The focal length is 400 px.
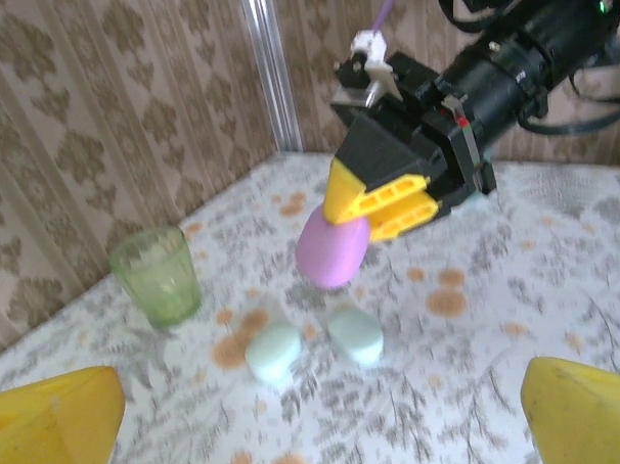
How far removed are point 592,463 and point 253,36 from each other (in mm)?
837

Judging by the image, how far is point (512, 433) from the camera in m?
0.28

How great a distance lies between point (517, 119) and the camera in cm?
23.7

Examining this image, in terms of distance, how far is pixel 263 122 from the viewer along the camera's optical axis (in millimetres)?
846

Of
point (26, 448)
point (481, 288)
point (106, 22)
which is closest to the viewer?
point (26, 448)

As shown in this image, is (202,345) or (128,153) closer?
(202,345)

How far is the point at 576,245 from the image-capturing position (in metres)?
0.44

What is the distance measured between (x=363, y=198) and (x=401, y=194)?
0.075ft

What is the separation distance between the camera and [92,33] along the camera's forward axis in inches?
20.78

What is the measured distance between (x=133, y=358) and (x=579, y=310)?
1.464ft

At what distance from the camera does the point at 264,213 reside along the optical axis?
0.65 meters

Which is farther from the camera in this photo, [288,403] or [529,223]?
[529,223]

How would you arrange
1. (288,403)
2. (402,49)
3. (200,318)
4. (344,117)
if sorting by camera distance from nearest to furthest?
(344,117) < (288,403) < (200,318) < (402,49)

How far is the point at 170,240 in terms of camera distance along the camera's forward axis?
0.46 metres

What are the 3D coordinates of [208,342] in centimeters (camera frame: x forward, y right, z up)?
(41.9, -10.7, -11.7)

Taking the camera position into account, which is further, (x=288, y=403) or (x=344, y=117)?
(x=288, y=403)

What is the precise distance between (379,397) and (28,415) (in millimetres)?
302

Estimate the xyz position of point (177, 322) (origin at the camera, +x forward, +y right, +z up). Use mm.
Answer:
(450, -150, -102)

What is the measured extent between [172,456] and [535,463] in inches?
10.64

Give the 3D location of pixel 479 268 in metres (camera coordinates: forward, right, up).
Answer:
(0.440, 0.188, -0.040)

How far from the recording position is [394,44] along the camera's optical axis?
26.91 inches

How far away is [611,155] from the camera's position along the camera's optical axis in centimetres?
60.7

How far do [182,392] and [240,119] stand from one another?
561 mm
